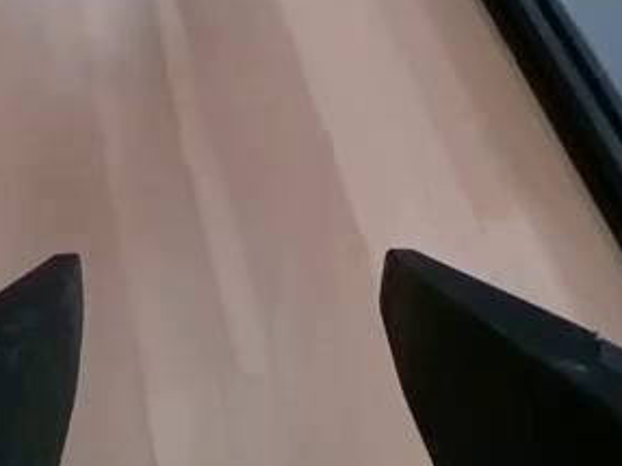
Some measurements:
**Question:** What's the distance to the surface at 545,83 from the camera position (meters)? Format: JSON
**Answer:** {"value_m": 0.336}

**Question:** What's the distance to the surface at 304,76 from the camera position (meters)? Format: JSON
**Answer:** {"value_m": 0.314}

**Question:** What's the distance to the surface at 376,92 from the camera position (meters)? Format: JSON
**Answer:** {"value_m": 0.319}

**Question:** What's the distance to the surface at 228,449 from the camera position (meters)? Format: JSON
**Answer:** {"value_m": 0.239}

